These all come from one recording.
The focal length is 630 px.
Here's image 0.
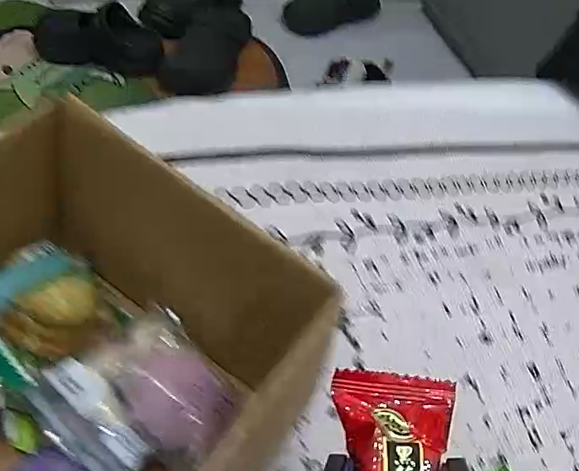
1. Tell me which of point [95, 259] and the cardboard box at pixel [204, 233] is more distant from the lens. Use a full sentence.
For point [95, 259] versus the cardboard box at pixel [204, 233], the deeper object is point [95, 259].
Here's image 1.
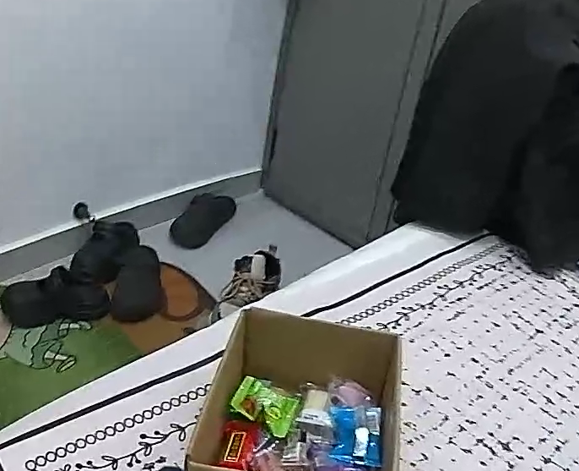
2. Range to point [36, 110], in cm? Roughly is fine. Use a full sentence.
The distance from the camera to point [36, 110] is 135 centimetres.
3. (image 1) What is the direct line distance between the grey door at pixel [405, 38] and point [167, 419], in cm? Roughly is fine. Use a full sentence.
The straight-line distance between the grey door at pixel [405, 38] and point [167, 419] is 121 centimetres.
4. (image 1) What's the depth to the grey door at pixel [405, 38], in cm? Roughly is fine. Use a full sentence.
The grey door at pixel [405, 38] has a depth from the camera of 150 centimetres.
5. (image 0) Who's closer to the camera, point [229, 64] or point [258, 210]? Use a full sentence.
Out of point [229, 64] and point [258, 210], closest to the camera is point [258, 210].
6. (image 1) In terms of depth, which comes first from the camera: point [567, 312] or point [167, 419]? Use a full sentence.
Of point [167, 419] and point [567, 312], the one nearer the lens is point [167, 419].
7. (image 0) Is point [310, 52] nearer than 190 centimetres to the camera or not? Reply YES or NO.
YES
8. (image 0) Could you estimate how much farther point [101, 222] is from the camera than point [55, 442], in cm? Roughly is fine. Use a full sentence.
Depth-wise, point [101, 222] exceeds point [55, 442] by 5 centimetres.
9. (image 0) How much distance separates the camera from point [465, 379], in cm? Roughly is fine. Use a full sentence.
From the lens, point [465, 379] is about 30 centimetres away.
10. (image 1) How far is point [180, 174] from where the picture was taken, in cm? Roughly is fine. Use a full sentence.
The camera's distance to point [180, 174] comes out to 176 centimetres.
